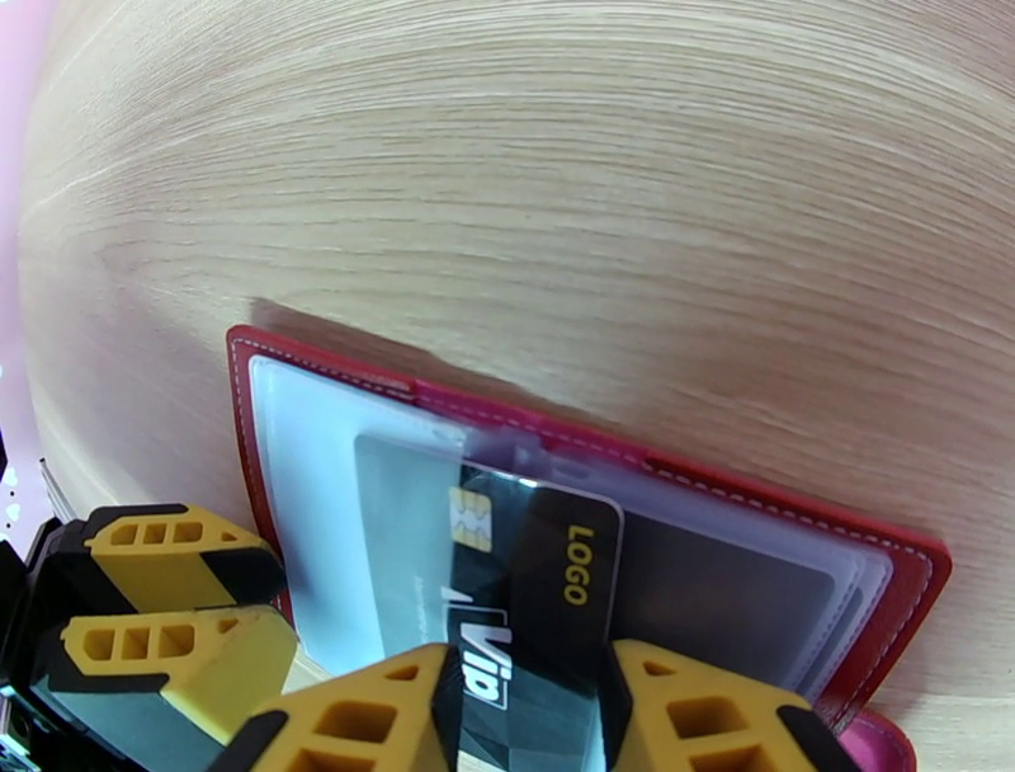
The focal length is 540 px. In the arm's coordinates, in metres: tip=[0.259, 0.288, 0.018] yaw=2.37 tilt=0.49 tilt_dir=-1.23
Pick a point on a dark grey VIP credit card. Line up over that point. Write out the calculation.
Dark grey VIP credit card: pixel (501, 556)
Spot straight below the gripper: (546, 655)
Error right in the picture ~ -0.008 m
Error up in the picture ~ 0.021 m
Picture right, in the arm's axes = (cos(yaw), sin(yaw)) = (cos(2.37), sin(2.37)) = (-0.717, 0.697)
Picture up, in the arm's axes = (-sin(yaw), cos(yaw)) = (-0.697, -0.717)
Move = error right * picture right + error up * picture up = -0.008 * (-0.717, 0.697) + 0.021 * (-0.697, -0.717) = (-0.009, -0.021) m
New position = tip + move = (0.259, 0.288) + (-0.009, -0.021) = (0.250, 0.267) m
Length of the move = sqrt((-0.009)**2 + (-0.021)**2) = 0.023 m
Lined up before the move (within 0.02 m)? 0.023 >= 0.02, so no
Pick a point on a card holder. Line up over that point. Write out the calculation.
Card holder: pixel (864, 577)
Spot straight below the gripper: (546, 655)
Error right in the picture ~ 0.053 m
Error up in the picture ~ 0.026 m
Picture right, in the arm's axes = (cos(yaw), sin(yaw)) = (cos(2.37), sin(2.37)) = (-0.717, 0.697)
Picture up, in the arm's axes = (-sin(yaw), cos(yaw)) = (-0.697, -0.717)
Move = error right * picture right + error up * picture up = 0.053 * (-0.717, 0.697) + 0.026 * (-0.697, -0.717) = (-0.056, 0.018) m
New position = tip + move = (0.259, 0.288) + (-0.056, 0.018) = (0.203, 0.306) m
Length of the move = sqrt((-0.056)**2 + 0.018**2) = 0.059 m
Lined up before the move (within 0.02 m)? 0.059 >= 0.02, so no
